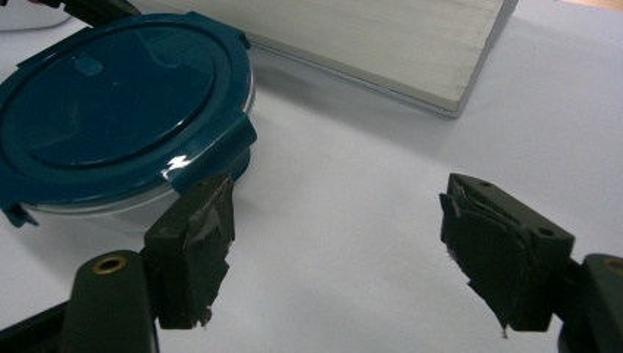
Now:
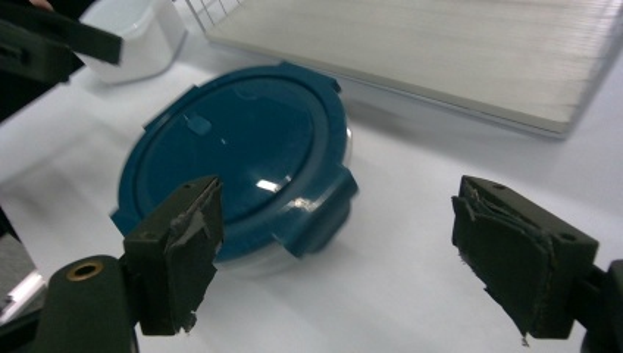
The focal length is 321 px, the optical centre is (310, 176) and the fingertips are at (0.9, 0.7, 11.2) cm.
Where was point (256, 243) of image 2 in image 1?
[142, 186]
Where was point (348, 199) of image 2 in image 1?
[248, 147]
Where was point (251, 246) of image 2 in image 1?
[135, 188]
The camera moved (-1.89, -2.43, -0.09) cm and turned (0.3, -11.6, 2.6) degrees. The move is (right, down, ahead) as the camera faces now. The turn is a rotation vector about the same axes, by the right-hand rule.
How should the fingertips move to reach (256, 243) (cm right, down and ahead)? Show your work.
Same point in image 1: (142, 186)
Lens distortion: small
Without the rotation = (142, 186) rotated by (-0.3, 11.6, -2.6) degrees = (218, 192)
Shift in y = 192 - 243 = -51 px
Pixels from centre = 192 - 176 = 16 px
Depth = (focal length * move down - pixels from centre * move ahead) / shift = (321 * (-2.43) - 16 * (-0.09)) / (-51) = (-780.03 - (-1.44)) / (-51) = -778.59 / (-51) = 15.3 cm
Right of the camera = (x - centre x) * depth / focal length = (256 - 310) * 15.3 / 321 = -2.6 cm
Down from the camera = (y - centre y) * depth / focal length = (243 - 176) * 15.3 / 321 = 3.2 cm
Offset = (right, down, depth) - fingertips = (-2.6, 3.2, 15.3) - (0.9, 0.7, 11.2) = (-3.5, 2.5, 4.1) cm
Between the fingers? no
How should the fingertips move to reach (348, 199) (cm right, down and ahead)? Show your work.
Same point in image 1: (248, 147)
Lens distortion: small
Without the rotation = (248, 147) rotated by (-0.3, 11.6, -2.6) degrees = (313, 151)
Shift in y = 151 - 199 = -48 px
Pixels from centre = 151 - 176 = -25 px
Depth = (focal length * move down - pixels from centre * move ahead) / shift = (321 * (-2.43) - (-25) * (-0.09)) / (-48) = (-780.03 - 2.25) / (-48) = -782.28 / (-48) = 16.3 cm
Right of the camera = (x - centre x) * depth / focal length = (348 - 310) * 16.3 / 321 = 1.9 cm
Down from the camera = (y - centre y) * depth / focal length = (199 - 176) * 16.3 / 321 = 1.2 cm
Offset = (right, down, depth) - fingertips = (1.9, 1.2, 16.3) - (0.9, 0.7, 11.2) = (1.0, 0.5, 5.1) cm
Between the fingers? no
